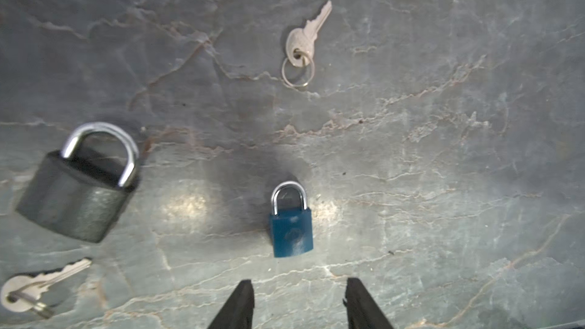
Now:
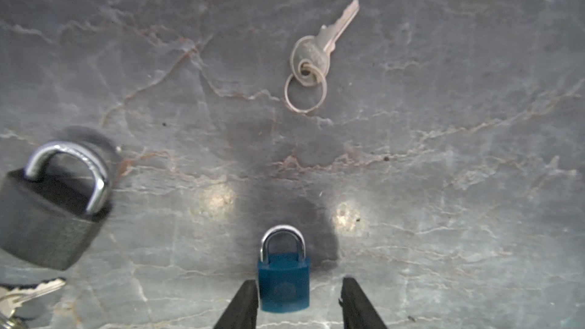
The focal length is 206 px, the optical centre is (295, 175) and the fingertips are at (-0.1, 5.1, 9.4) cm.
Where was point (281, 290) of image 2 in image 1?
[291, 235]
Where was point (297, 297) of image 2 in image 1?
[304, 241]
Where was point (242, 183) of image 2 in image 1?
[251, 150]
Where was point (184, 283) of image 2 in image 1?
[205, 247]
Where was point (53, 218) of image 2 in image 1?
[92, 190]
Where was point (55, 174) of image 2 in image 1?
[86, 156]
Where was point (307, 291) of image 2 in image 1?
[310, 237]
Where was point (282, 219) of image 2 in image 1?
[285, 178]
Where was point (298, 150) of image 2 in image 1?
[294, 119]
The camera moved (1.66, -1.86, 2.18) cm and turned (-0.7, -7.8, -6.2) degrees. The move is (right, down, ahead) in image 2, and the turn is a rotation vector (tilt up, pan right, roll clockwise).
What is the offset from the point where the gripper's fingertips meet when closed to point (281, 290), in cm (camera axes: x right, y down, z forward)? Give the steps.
Same point in image 1: (291, 235)
Lens distortion: small
Corrected for the turn = (291, 235) rotated by (0.7, 7.8, 6.2) degrees = (313, 233)
Disparity in y = 233 - 290 = -57 px
Pixels from centre = 233 - 175 = 58 px
Depth = (focal length * move down - pixels from centre * move ahead) / disparity = (206 * (-1.86) - 58 * 2.18) / (-57) = (-383.16 - 126.44) / (-57) = -509.6 / (-57) = 8.9 cm
Right of the camera ~ -0.6 cm
Down from the camera ~ 4.7 cm
Offset = (right, down, depth) - fingertips = (-0.6, 4.7, 8.9) - (-0.1, 5.1, 9.4) = (-0.5, -0.4, -0.5) cm
Would the fingertips close on that exact spot? yes
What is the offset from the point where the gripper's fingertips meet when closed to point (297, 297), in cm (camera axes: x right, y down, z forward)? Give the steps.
Same point in image 1: (304, 241)
Lens distortion: small
Corrected for the turn = (304, 241) rotated by (0.7, 7.8, 6.2) degrees = (325, 241)
Disparity in y = 241 - 297 = -56 px
Pixels from centre = 241 - 175 = 66 px
Depth = (focal length * move down - pixels from centre * move ahead) / disparity = (206 * (-1.86) - 66 * 2.18) / (-56) = (-383.16 - 143.88) / (-56) = -527.04 / (-56) = 9.4 cm
Right of the camera ~ 0.1 cm
Down from the camera ~ 5.3 cm
Offset = (right, down, depth) - fingertips = (0.1, 5.3, 9.4) - (-0.1, 5.1, 9.4) = (0.2, 0.2, 0.0) cm
Would the fingertips close on that exact spot? yes
